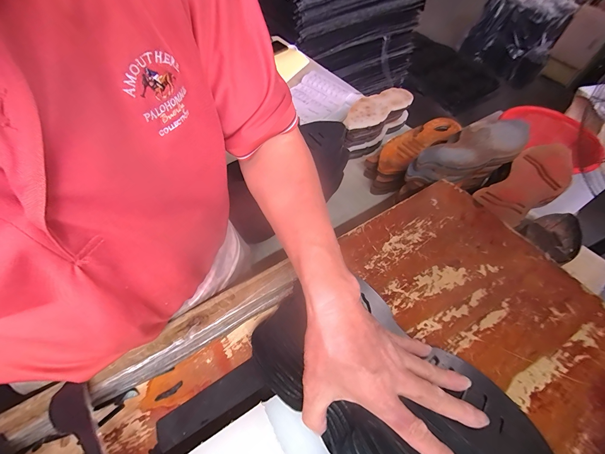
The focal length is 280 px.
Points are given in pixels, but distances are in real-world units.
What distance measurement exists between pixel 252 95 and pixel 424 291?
0.323m

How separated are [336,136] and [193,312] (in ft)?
1.422

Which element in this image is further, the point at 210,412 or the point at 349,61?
the point at 349,61

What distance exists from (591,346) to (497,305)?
107mm

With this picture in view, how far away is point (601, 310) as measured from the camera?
1.195ft

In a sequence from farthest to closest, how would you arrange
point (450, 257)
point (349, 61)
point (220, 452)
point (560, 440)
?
point (349, 61), point (450, 257), point (560, 440), point (220, 452)

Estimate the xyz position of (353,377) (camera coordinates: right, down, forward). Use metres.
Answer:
(0.044, 0.128, 0.239)

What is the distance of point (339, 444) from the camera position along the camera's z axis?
267 mm

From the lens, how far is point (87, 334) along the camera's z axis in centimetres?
25.6

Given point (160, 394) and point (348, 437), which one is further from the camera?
point (160, 394)

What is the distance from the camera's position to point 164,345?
0.323m

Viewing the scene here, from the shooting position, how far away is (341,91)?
3.112ft

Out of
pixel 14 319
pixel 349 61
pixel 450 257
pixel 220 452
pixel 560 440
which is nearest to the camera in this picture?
pixel 14 319

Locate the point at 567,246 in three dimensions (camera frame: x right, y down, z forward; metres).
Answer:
(0.566, 0.041, 0.598)

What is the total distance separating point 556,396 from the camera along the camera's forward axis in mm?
315

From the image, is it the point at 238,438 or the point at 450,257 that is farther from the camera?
the point at 450,257

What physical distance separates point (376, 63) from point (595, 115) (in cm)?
109.9

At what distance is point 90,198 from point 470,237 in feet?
1.525

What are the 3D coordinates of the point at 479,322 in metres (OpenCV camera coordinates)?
(0.227, 0.122, 0.359)

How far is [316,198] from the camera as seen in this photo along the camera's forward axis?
0.972 feet

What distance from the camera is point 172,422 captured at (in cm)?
29.9

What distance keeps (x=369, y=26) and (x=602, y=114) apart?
1.169 m

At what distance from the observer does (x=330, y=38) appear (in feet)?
4.750
